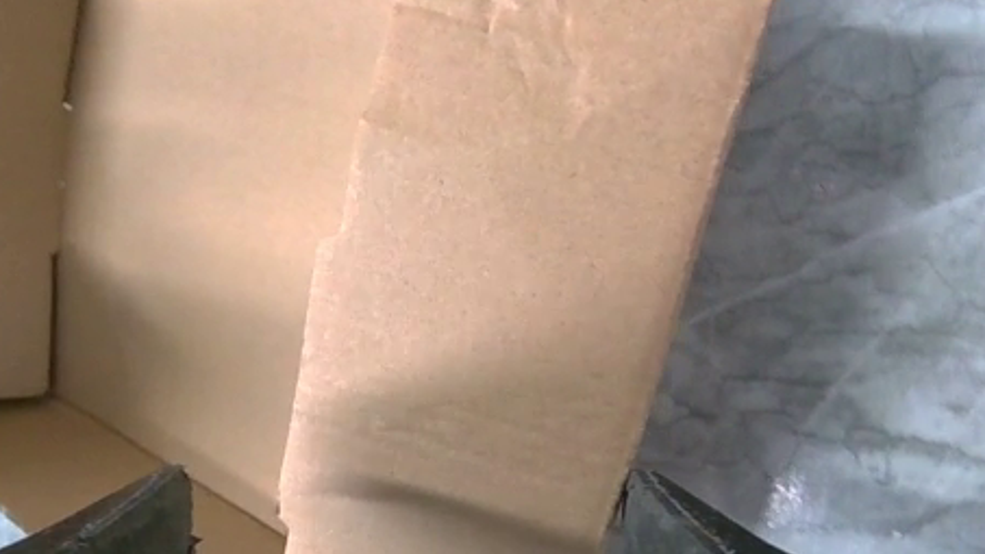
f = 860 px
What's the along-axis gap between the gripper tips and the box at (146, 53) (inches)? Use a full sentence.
Counting only the direction the gripper points, the box at (146, 53) is ahead of the jaw tips by 8.1 inches.
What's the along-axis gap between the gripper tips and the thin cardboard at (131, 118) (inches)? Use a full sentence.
Counting only the direction the gripper points, the thin cardboard at (131, 118) is ahead of the jaw tips by 7.6 inches.
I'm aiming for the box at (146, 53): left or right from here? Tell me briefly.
The box at (146, 53) lies to the gripper's left.
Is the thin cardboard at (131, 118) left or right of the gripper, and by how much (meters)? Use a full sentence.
The left/right gap between the gripper fingers and the thin cardboard at (131, 118) measures 0.108 meters left.
